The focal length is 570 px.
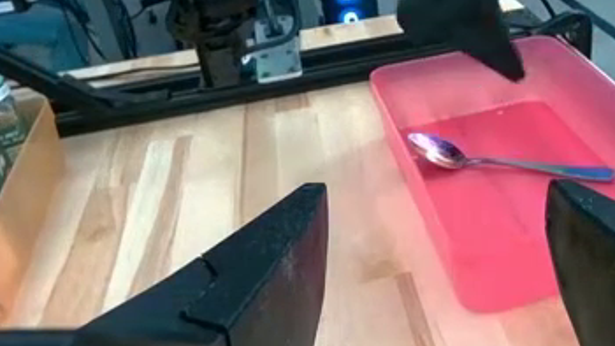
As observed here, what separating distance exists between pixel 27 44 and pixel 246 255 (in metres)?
2.051

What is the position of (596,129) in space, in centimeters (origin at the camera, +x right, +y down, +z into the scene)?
(25.5, -3.8, 47.4)

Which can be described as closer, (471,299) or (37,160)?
(471,299)

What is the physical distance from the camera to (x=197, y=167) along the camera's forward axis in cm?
58.2

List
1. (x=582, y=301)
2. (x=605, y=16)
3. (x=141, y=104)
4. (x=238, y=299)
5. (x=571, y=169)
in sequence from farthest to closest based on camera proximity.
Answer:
(x=605, y=16) > (x=141, y=104) > (x=571, y=169) > (x=582, y=301) > (x=238, y=299)

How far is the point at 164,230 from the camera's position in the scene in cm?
51.1

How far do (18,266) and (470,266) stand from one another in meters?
0.345

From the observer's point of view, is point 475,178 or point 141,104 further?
point 141,104

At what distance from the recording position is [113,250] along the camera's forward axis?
505 mm

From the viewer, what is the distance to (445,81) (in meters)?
0.561

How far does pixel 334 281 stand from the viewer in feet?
1.400

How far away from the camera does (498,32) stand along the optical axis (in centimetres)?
37.2

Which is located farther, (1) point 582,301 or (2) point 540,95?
(2) point 540,95

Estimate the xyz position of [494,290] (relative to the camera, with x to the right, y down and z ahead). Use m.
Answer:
(0.122, 0.077, 0.367)

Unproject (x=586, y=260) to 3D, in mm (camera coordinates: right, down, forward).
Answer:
(48, 16, 95)

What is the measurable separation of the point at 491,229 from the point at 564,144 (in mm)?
131

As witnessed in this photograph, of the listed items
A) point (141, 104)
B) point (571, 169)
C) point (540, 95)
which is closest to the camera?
point (571, 169)

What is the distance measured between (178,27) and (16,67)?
0.165 m

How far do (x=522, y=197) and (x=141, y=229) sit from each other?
1.056 feet

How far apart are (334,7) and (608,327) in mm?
2324

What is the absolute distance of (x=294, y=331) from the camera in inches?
3.37

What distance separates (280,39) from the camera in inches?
26.37

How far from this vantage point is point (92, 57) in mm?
2012
